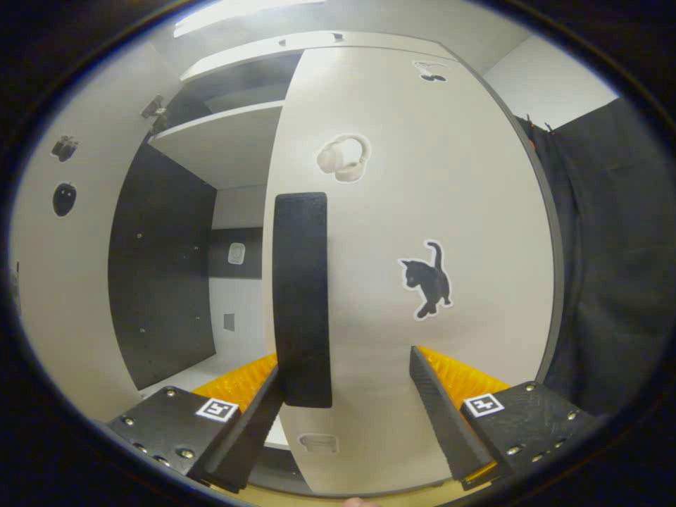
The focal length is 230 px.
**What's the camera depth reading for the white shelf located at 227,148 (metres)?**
0.300 m.

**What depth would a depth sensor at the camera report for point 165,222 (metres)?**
Depth: 0.297 m.

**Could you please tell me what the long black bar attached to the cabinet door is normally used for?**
Opening and closing the door

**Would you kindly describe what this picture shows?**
A fisheye view shows a two-fingered gripper with black and orange jaws in front of a partly open, light-coloured cabinet decorated with stickers, with dark fabric hanging on the right.

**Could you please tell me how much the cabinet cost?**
I'm sorry, but the cabinet's price can't be told from this photo.

